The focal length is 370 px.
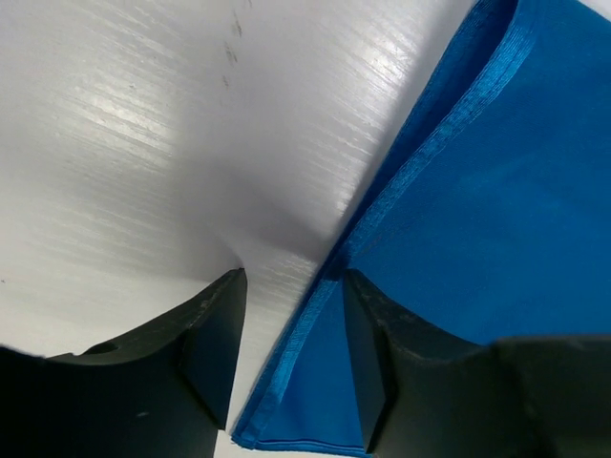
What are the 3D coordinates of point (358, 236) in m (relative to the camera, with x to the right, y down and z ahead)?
(0.020, 0.001, 0.148)

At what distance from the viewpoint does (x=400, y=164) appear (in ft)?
0.44

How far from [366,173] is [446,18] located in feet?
0.17

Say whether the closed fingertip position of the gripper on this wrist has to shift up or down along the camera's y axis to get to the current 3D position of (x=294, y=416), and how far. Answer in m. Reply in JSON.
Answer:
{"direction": "down", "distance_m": 0.082}

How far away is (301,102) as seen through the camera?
0.12 m

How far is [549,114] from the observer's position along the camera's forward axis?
0.13 meters

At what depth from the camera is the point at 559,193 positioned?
14.9cm

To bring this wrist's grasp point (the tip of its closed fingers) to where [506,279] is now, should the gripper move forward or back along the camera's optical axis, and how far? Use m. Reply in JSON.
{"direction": "forward", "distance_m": 0.022}

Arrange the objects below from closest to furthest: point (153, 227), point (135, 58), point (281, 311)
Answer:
1. point (135, 58)
2. point (153, 227)
3. point (281, 311)

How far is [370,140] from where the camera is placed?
0.13m

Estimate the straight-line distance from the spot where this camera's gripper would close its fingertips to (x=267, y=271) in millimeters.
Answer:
11

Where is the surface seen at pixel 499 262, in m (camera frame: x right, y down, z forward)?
(0.085, 0.013, 0.165)

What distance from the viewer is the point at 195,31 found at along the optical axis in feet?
0.34

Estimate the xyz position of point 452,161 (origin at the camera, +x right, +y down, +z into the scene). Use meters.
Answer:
(0.053, -0.027, 0.137)

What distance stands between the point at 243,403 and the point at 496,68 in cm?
18.5

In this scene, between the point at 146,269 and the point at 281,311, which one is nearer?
the point at 146,269

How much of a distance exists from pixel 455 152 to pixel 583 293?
116 mm

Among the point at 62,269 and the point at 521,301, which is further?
the point at 521,301

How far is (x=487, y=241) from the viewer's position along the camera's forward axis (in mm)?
158

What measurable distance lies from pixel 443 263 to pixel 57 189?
150 mm

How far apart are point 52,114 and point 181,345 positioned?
0.279 ft

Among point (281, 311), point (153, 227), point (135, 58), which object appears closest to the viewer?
point (135, 58)

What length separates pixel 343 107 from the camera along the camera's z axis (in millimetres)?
121

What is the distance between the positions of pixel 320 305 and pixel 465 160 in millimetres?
84

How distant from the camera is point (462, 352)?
0.07m

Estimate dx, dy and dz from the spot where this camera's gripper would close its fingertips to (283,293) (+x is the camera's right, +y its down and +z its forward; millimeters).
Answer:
(-5, 9, 10)

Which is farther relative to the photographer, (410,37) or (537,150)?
(537,150)
